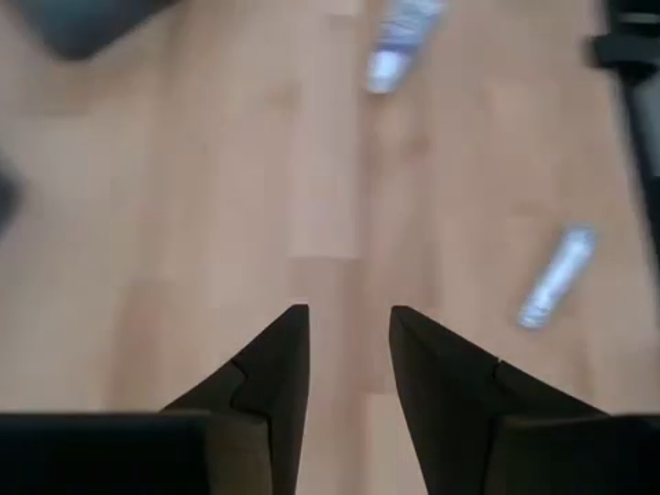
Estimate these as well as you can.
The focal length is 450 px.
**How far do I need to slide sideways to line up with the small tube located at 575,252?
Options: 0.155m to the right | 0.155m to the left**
0.155m to the right

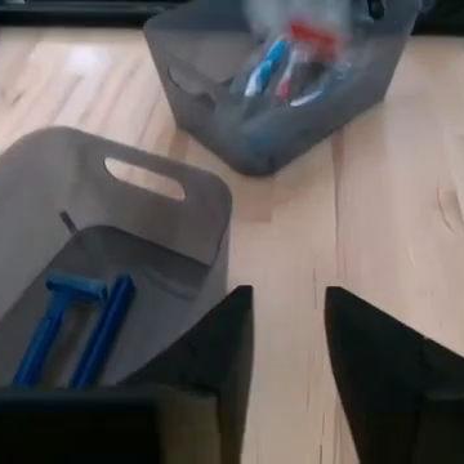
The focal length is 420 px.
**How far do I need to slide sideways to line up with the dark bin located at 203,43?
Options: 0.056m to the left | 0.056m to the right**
0.056m to the left

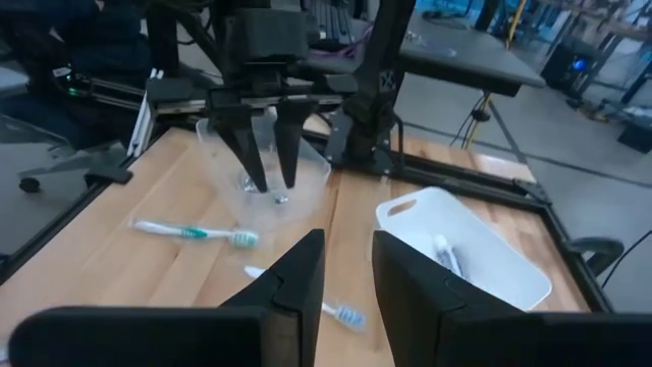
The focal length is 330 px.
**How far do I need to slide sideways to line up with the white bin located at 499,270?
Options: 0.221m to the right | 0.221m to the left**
0.221m to the right

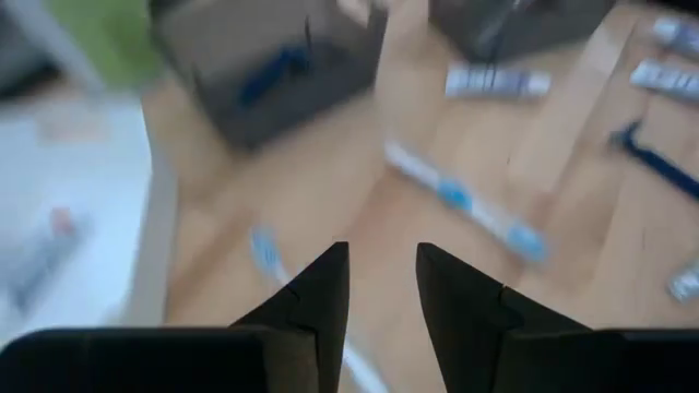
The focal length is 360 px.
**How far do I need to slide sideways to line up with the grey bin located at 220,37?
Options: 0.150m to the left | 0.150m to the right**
0.150m to the left

